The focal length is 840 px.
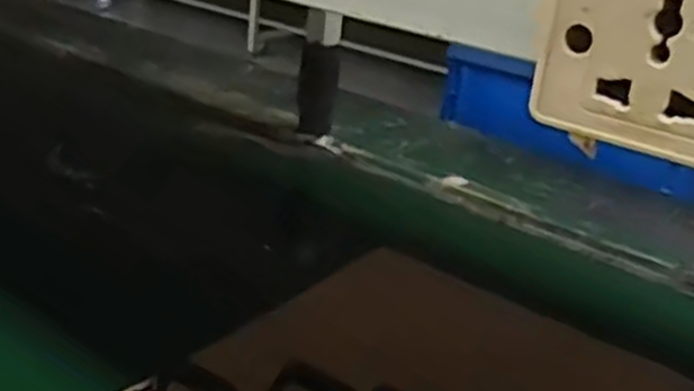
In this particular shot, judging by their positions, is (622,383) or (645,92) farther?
(622,383)

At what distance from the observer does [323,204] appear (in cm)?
151.2

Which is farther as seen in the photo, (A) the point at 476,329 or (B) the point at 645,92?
(A) the point at 476,329

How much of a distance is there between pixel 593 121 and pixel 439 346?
1.777 feet

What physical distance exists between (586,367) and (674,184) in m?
1.269

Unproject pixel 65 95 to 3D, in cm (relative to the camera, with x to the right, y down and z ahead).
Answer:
(-62.9, -22.2, 186.0)

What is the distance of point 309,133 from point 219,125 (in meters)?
0.163

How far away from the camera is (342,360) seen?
2.454 feet

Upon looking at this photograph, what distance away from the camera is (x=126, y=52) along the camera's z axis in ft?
6.348

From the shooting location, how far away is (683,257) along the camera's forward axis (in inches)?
47.71

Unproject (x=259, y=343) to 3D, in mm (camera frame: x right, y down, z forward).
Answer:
(-83, 138, 775)

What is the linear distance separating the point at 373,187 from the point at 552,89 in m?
1.259

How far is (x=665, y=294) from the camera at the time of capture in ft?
3.627

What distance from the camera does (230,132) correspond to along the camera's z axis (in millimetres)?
1509

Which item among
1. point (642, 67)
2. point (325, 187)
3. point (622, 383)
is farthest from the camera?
point (325, 187)

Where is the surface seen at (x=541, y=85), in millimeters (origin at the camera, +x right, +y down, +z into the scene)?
(56, -31, 246)

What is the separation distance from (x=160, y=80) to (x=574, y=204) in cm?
108.3

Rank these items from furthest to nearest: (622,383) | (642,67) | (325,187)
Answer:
(325,187), (622,383), (642,67)

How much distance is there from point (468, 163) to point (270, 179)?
14.04 inches

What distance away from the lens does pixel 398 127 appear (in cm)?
167.2

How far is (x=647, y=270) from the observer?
1.151 meters

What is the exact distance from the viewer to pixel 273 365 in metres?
0.733

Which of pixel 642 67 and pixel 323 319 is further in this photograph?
pixel 323 319
